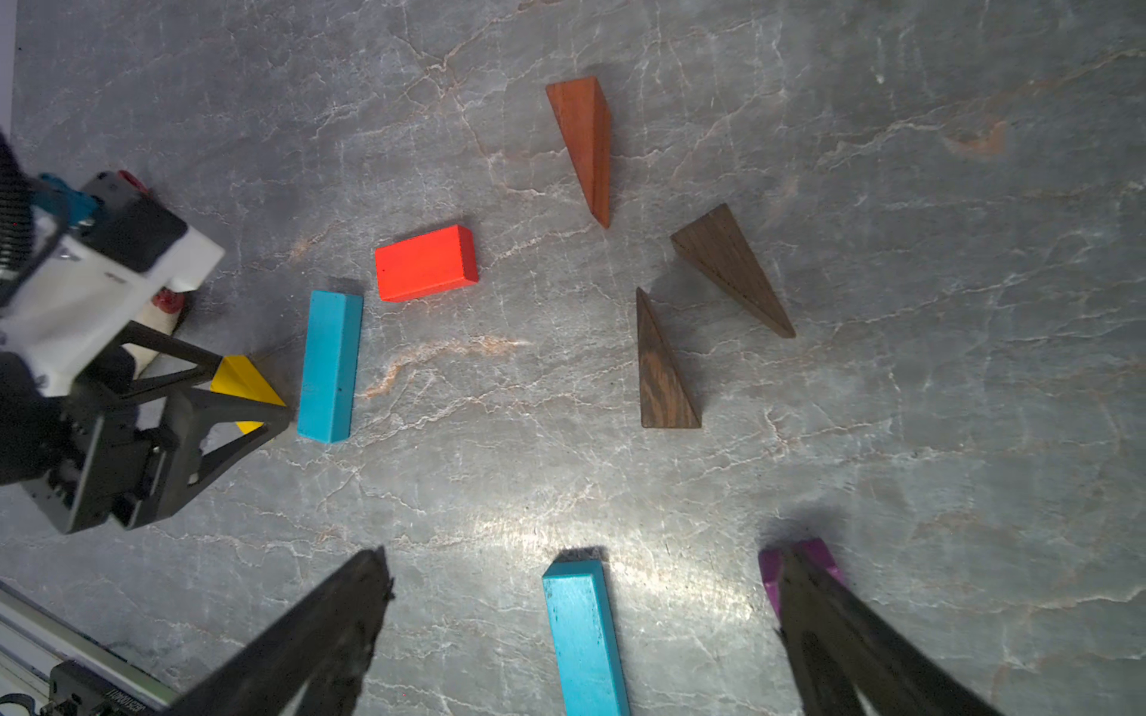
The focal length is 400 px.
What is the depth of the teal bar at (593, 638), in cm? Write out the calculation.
Actual size ~ 3.2 cm
Edges: (554, 646), (615, 635)
Size in pixels = sqrt((615 - 554)**2 + (646 - 635)**2) = 62 px
Depth = focal length * actual size / size in pixels = 400 * 3.2 / 62 = 20.6 cm
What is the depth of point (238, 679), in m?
0.06
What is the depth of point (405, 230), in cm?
25.5
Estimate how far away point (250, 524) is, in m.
0.30
